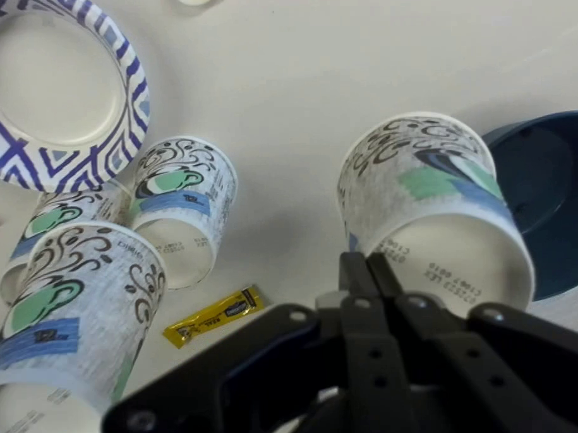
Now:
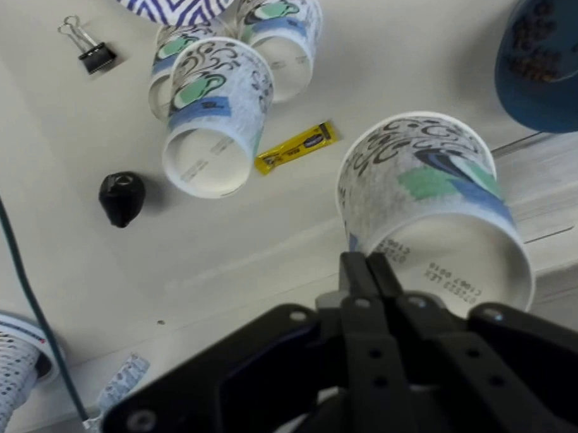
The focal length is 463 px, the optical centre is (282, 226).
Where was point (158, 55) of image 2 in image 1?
[25, 230]
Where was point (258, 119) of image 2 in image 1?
[129, 338]
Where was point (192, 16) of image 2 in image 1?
[75, 183]
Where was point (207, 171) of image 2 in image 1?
[45, 424]
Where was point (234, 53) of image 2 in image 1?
[106, 244]
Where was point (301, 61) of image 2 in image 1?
[201, 243]
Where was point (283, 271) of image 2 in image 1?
out of view
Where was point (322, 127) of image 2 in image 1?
[246, 293]
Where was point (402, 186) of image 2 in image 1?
moved
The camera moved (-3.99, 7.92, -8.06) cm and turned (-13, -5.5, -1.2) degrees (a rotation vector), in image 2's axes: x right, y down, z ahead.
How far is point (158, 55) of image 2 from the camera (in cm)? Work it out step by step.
Match in image 1: (25, 230)
Lens distortion: small
Corrected for the turn = (25, 230) rotated by (13, 5.5, 1.2) degrees = (76, 121)
Shift in x = 76 - 158 = -82 px
Pixels from centre = 76 - 282 = -206 px
Depth = (focal length * move right - pixels from centre * move ahead) / shift = (463 * (-3.99) - (-206) * (-8.06)) / (-82) = (-1847.37 - 1660.36) / (-82) = -3507.73 / (-82) = 42.8 cm
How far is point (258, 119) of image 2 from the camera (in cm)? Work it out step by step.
Match in image 1: (129, 338)
Lens distortion: small
Corrected for the turn = (129, 338) rotated by (13, 5.5, 1.2) degrees = (179, 227)
Shift in y = 227 - 119 = 108 px
Pixels from centre = 227 - 226 = 1 px
Depth = (focal length * move down - pixels from centre * move ahead) / shift = (463 * 7.92 - 1 * (-8.06)) / 108 = (3666.96 - (-8.06)) / 108 = 3675.02 / 108 = 34.0 cm
